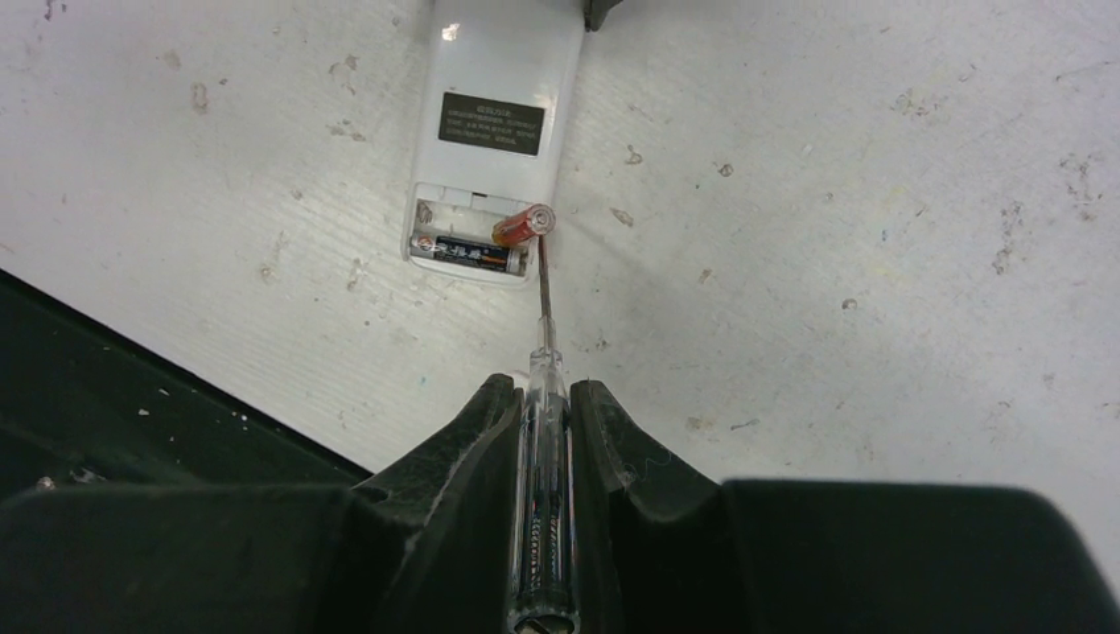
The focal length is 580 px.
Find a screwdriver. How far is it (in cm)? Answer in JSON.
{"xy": [542, 571], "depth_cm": 9.9}
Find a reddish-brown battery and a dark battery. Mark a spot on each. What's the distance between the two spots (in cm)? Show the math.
Reddish-brown battery: pixel (526, 225), depth: about 21.1 cm
Dark battery: pixel (460, 251), depth: about 21.9 cm
Difference in the image plane: about 2.7 cm
Depth difference = 21.9 - 21.1 = 0.8 cm
Straight-line distance = sqrt(difference in the image plane^2 + depth difference^2) = sqrt(2.7^2 + 0.8^2) = 2.8 cm
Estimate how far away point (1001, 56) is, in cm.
21.8
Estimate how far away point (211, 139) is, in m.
0.229
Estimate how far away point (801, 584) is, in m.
0.029
